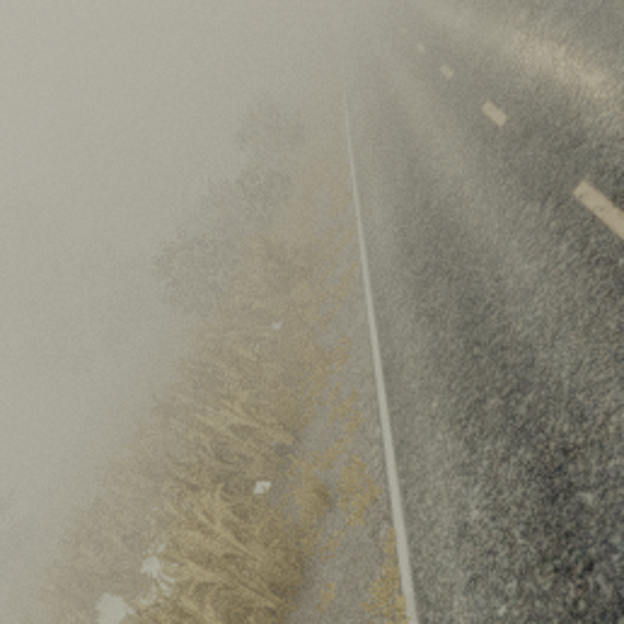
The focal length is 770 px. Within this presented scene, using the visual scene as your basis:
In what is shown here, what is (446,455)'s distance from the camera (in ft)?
28.1

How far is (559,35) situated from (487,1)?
7.29 metres

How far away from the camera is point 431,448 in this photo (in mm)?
8963

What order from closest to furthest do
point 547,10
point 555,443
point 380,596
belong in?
1. point 555,443
2. point 380,596
3. point 547,10

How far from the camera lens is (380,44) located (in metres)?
34.5

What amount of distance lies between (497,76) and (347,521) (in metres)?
9.21

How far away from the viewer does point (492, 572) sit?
22.0 feet

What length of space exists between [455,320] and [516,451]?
3.19 metres

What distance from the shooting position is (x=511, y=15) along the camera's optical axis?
17190 mm

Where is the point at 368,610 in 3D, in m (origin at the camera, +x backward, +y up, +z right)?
(-8.31, -3.19, 0.55)

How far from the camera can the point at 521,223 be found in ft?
34.0

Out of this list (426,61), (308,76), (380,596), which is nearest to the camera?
(380,596)

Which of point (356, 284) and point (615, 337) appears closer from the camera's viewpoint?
point (615, 337)

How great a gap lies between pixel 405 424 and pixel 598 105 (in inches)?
179

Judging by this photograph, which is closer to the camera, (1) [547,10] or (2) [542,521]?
(2) [542,521]

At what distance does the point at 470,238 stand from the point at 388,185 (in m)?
6.97

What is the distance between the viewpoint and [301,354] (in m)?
16.1

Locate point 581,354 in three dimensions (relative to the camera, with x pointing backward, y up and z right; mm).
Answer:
(-7466, -408, 2297)

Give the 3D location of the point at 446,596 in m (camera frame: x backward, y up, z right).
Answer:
(-7.07, -2.54, 1.13)

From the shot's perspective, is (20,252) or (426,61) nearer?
(426,61)
